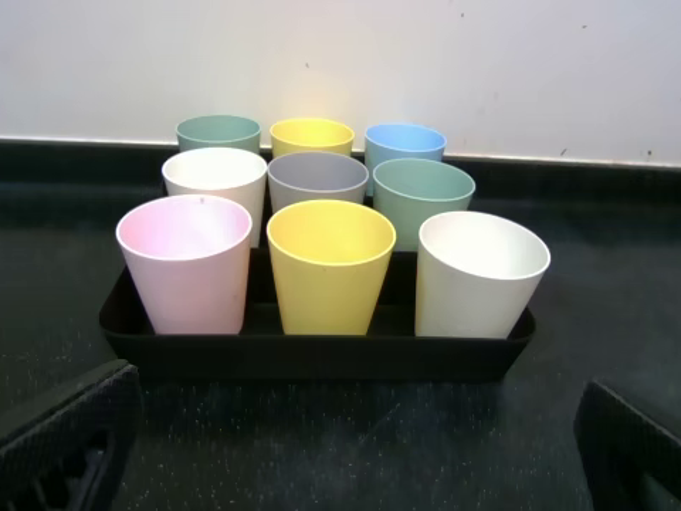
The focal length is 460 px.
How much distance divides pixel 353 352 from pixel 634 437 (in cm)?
20.5

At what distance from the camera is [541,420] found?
273mm

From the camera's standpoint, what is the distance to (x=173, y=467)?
233 millimetres

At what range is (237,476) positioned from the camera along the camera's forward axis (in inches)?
9.11

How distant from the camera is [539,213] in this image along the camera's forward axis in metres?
0.500

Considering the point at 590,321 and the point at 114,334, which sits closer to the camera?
the point at 114,334

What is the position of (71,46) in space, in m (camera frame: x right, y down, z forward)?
(-0.246, -0.191, 0.414)

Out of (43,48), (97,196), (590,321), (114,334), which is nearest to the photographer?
(114,334)

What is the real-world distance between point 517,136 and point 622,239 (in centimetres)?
14.8

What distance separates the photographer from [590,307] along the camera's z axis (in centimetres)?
37.0

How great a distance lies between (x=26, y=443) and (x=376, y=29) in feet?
1.391

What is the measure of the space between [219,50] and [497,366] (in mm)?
360

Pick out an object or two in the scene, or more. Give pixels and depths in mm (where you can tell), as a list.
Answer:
- white cup (480, 270)
- yellow cup (331, 263)
- pink cup (186, 263): 235 mm
- black tray (317, 354): 270 mm

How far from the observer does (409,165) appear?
1.188 feet

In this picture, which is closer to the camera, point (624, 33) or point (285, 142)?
point (285, 142)

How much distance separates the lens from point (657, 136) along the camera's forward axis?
0.494 m

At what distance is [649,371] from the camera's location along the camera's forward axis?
314 mm

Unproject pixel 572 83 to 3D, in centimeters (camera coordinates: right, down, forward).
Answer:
(23.0, -17.1, 45.5)
